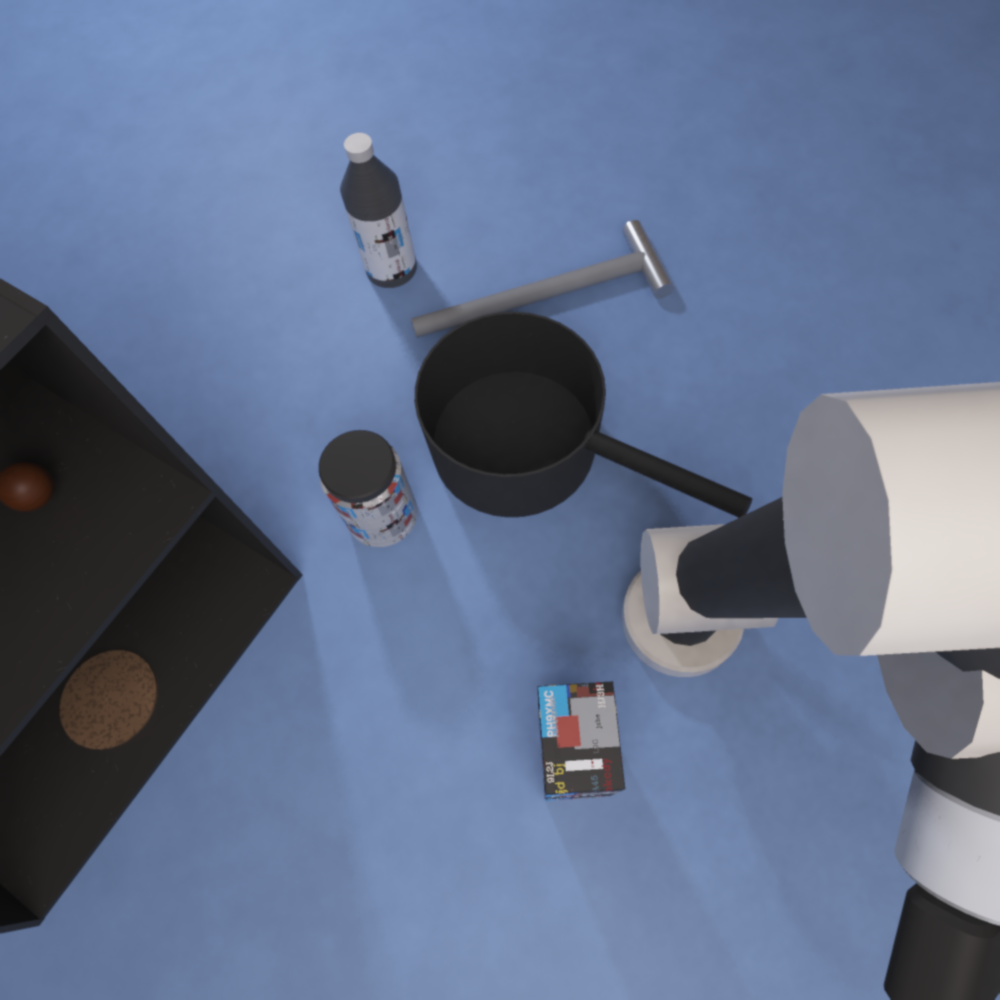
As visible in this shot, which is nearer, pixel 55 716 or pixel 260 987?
pixel 260 987

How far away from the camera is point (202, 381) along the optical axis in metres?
0.950

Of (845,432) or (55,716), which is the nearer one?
(845,432)

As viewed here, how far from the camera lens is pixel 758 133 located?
3.503ft

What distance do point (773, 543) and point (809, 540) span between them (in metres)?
0.088

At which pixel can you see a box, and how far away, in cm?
(580,741), 59.7 cm

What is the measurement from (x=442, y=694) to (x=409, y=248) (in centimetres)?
55.0

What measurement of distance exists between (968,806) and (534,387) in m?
0.667

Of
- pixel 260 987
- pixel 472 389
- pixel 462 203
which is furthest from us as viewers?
pixel 462 203

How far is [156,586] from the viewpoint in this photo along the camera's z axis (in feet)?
2.746

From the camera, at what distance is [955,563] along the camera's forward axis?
224 millimetres

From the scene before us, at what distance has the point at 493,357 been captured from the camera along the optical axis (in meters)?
0.896

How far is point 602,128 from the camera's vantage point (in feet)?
3.566

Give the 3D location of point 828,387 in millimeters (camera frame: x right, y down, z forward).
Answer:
(391, -134, 901)

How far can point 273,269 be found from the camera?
3.332ft

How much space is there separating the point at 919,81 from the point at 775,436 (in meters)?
0.638

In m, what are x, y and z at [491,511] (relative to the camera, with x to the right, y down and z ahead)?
(-0.009, 0.013, 0.846)

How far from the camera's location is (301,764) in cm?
76.2

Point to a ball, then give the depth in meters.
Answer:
(25, 486), 0.590 meters
